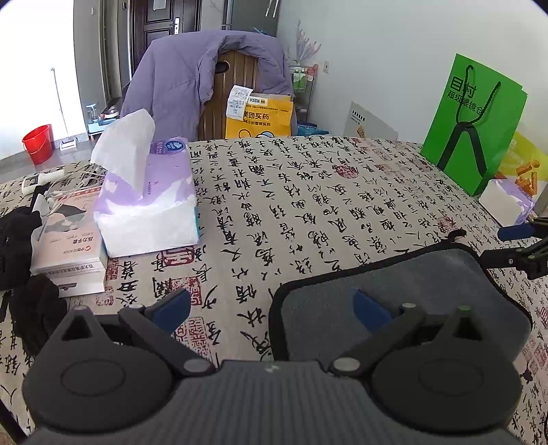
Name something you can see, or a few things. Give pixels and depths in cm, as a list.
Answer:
- grey towel (404, 291): 23.5 cm
- white box (69, 253): 20.1 cm
- calligraphy tablecloth (291, 205): 32.7 cm
- purple tissue pack (147, 195): 21.3 cm

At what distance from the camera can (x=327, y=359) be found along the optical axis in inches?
7.06

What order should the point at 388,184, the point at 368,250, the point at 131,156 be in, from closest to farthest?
1. the point at 131,156
2. the point at 368,250
3. the point at 388,184

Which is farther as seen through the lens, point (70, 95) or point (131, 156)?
point (70, 95)

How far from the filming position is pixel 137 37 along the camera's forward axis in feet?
9.523

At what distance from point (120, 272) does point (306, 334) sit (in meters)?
0.189

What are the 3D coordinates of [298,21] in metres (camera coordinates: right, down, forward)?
(0.242, -1.852, 1.736)

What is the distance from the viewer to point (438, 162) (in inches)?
19.13

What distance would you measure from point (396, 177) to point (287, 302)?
1.096 ft

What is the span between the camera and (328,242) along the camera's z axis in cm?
28.7

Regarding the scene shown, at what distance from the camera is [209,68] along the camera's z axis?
640 mm

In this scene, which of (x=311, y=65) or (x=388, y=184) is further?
(x=311, y=65)

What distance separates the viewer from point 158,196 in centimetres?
21.4

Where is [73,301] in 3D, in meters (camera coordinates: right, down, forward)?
(-0.198, 0.073, 0.191)

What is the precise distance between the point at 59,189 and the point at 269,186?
0.320m

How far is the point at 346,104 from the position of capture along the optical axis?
1.426 metres

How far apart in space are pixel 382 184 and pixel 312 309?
0.894 feet

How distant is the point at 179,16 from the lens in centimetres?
291.7
